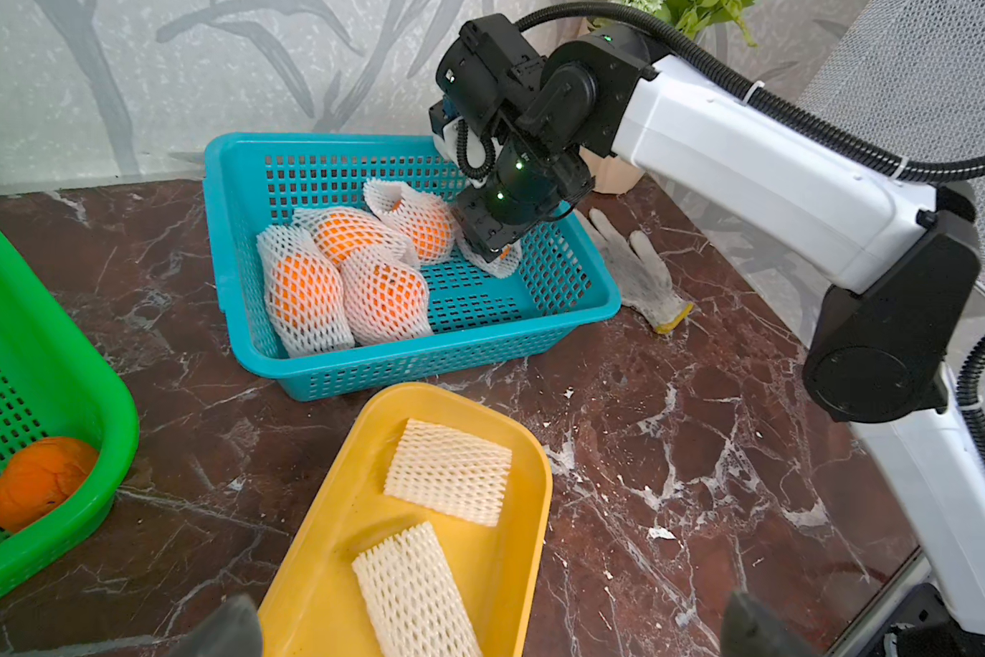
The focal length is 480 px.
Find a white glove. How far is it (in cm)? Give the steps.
Location: (641, 273)
Opposite edges: (594, 209), (674, 327)
Size in pixels = sqrt((674 - 594)**2 + (327 - 209)**2) = 143 px
True size ~ 21.3 cm
Depth = focal length * true size / size in pixels = 480 * 21.3 / 143 = 71.5 cm
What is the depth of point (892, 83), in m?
0.593
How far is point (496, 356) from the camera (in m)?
0.501
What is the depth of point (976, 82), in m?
0.539
